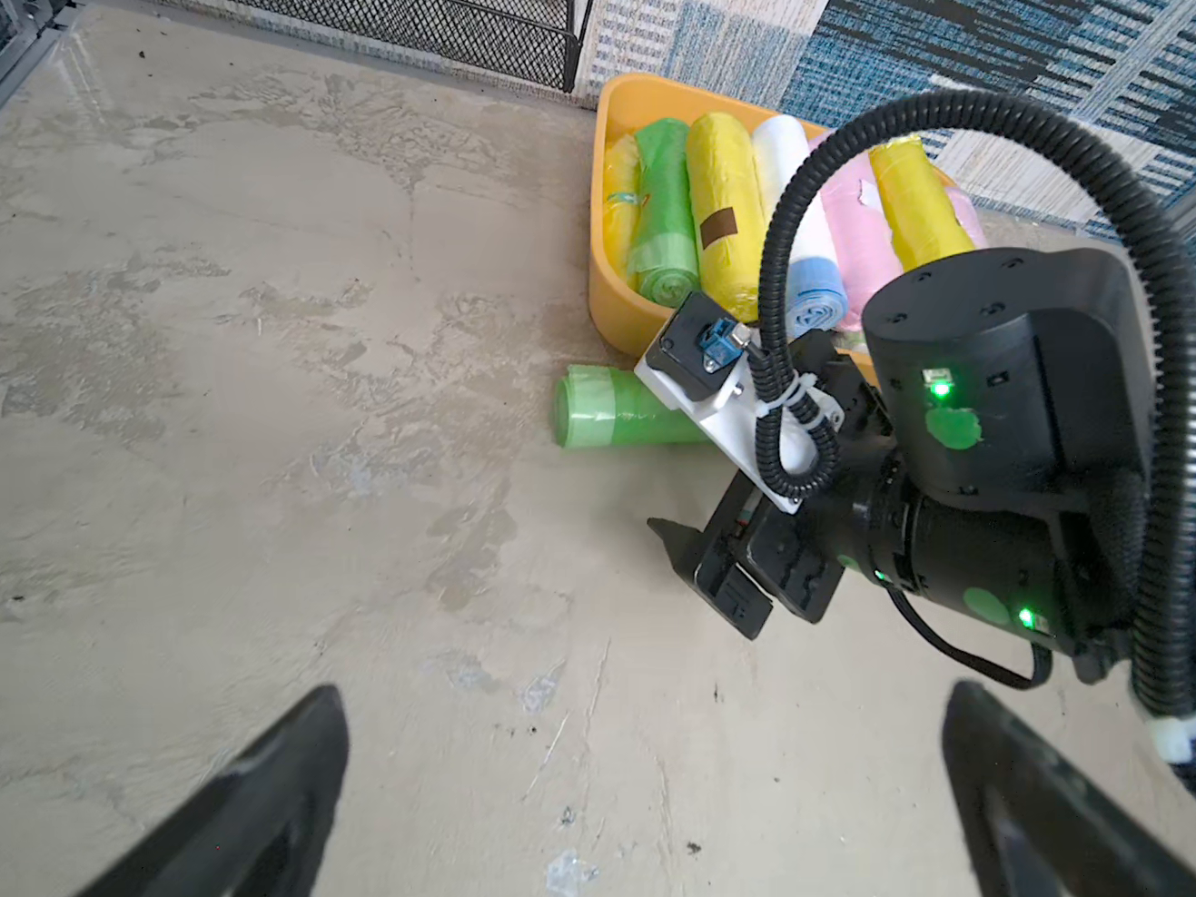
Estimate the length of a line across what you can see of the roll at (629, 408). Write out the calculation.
Physical span ≈ 4.2 cm
Endpoints: (628, 371), (630, 444)
Span in the image = √((630 − 628)² + (444 − 371)²) = 73 px
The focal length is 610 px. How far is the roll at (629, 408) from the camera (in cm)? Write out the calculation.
Distance from the camera = focal length × physical span ÷ span in the image = 610 × 4.2 ÷ 73 = 35.1 cm
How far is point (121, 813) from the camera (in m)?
0.238
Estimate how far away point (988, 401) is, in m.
0.167
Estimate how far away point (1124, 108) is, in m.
0.664
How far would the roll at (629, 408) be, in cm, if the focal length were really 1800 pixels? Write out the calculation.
Distance from the camera = focal length × physical span ÷ span in the image = 1800 × 4.2 ÷ 73 = 103.6 cm
